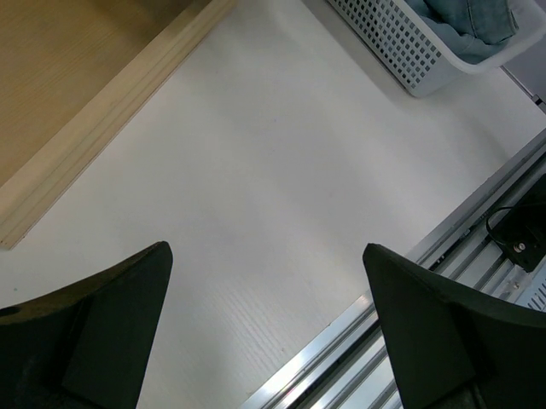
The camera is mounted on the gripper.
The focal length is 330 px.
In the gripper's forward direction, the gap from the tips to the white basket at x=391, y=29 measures 408 millimeters.
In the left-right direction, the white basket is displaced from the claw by 162 millimeters right.
